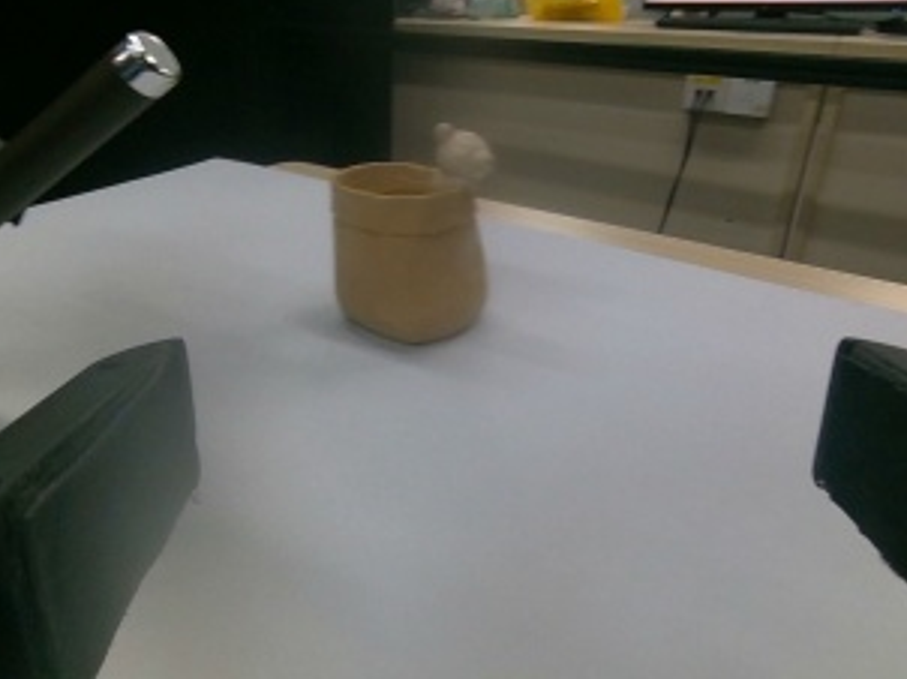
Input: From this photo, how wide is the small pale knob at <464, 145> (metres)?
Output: Something like 0.030 m.
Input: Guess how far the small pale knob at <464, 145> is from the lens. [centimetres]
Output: Approximately 31.9 cm.
